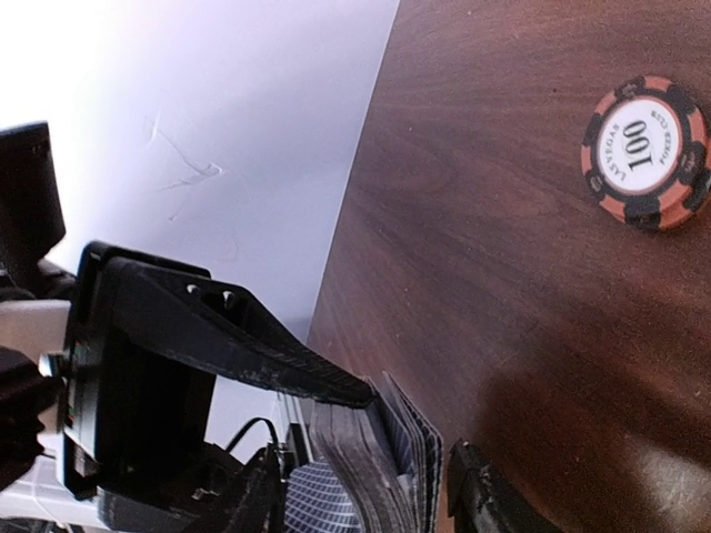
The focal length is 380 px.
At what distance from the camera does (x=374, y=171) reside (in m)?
0.289

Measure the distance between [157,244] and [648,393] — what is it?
43.4 cm

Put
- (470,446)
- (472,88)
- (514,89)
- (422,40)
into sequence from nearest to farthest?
(470,446) → (514,89) → (472,88) → (422,40)

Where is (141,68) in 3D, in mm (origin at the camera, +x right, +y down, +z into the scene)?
(-221, -197, 301)

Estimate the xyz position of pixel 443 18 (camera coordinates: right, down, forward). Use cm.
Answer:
(5.5, -16.3, 21.1)

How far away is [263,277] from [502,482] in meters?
0.383

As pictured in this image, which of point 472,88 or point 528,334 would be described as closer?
point 528,334

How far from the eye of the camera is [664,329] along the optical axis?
0.236 ft

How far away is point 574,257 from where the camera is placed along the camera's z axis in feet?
0.344

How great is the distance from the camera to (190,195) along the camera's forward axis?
370mm

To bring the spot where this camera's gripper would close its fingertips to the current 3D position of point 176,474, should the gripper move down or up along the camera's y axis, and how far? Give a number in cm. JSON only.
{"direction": "down", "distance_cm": 2.5}

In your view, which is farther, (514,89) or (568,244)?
(514,89)

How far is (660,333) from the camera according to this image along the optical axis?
0.073 meters

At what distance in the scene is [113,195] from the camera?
345 millimetres

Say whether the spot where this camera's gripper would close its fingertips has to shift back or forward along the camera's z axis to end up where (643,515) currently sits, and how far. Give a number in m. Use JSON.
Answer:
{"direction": "back", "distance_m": 0.031}

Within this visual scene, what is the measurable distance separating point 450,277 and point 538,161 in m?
0.068

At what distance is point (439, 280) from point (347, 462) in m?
0.101

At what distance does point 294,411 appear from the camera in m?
0.403

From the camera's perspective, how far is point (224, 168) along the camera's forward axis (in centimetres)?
36.8

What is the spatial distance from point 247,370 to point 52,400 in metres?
0.079

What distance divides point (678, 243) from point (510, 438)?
0.084m

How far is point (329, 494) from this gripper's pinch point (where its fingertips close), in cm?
2.4

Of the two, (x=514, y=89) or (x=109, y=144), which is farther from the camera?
(x=109, y=144)

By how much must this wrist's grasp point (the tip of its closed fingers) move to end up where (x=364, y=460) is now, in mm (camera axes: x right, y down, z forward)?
(0, 5, 12)

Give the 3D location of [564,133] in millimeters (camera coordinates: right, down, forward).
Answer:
(71, -45, 113)

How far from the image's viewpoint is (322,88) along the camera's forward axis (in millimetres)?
357

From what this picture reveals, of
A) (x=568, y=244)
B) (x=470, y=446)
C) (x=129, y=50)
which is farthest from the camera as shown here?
(x=129, y=50)
